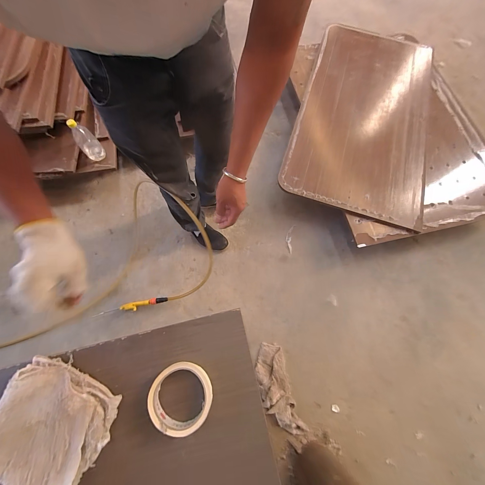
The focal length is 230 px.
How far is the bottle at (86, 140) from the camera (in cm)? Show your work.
Endpoints: (68, 119), (101, 160)
Actual size ~ 23.0 cm
Size in the image = sqrt((101 - 68)**2 + (160 - 119)**2) = 53 px
Depth = focal length * actual size / size in the image = 230 * 23.0 / 53 = 99.8 cm
